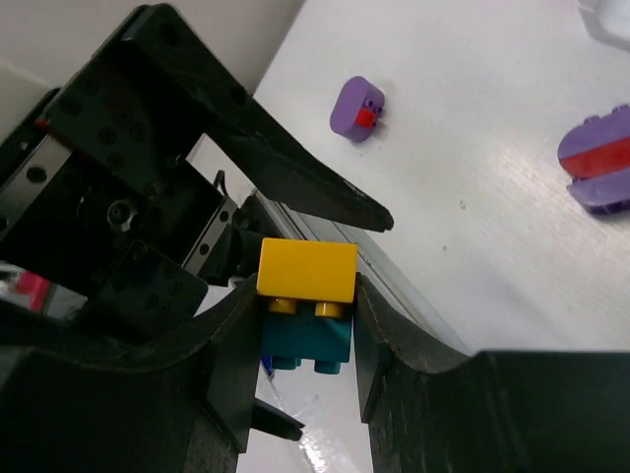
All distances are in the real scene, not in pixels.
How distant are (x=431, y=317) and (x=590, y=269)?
12.7 centimetres

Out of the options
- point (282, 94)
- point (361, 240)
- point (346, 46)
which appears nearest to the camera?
point (361, 240)

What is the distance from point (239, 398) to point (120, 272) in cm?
8.7

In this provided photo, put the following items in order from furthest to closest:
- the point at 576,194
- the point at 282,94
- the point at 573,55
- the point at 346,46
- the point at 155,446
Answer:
the point at 282,94, the point at 346,46, the point at 573,55, the point at 576,194, the point at 155,446

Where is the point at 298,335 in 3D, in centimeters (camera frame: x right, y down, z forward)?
(-0.8, 3.4, 12.8)

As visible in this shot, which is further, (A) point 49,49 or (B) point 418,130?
(A) point 49,49

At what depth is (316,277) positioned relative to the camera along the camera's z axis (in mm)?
123

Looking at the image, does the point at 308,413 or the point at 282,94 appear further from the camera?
the point at 282,94

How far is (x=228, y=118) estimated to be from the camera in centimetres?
15.1

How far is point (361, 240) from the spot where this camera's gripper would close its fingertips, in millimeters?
264

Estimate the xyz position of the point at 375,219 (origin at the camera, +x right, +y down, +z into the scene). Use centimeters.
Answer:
(2.2, -0.6, 16.2)

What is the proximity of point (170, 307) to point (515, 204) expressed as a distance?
10.30 inches

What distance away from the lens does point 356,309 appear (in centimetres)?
12.1

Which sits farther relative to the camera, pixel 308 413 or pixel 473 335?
pixel 308 413

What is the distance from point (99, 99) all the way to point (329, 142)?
0.34m

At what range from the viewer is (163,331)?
0.17m

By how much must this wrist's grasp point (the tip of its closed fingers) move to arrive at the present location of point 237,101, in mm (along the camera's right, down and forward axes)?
(-28, -71, 4)

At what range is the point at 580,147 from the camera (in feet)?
0.82

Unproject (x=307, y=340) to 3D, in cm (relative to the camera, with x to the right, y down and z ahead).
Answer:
(-0.5, 3.5, 12.8)

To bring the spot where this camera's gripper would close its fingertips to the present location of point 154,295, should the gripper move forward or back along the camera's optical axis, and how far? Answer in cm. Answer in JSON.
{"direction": "forward", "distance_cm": 2.0}

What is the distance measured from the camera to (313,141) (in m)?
0.48

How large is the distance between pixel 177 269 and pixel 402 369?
140 mm

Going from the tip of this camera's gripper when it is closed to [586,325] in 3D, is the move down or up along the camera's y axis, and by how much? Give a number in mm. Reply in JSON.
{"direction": "down", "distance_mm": 43}

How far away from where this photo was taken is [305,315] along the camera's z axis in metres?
0.13

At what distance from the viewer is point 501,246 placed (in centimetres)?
30.6

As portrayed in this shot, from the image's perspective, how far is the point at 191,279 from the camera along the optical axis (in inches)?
7.19

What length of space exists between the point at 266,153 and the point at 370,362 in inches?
3.88
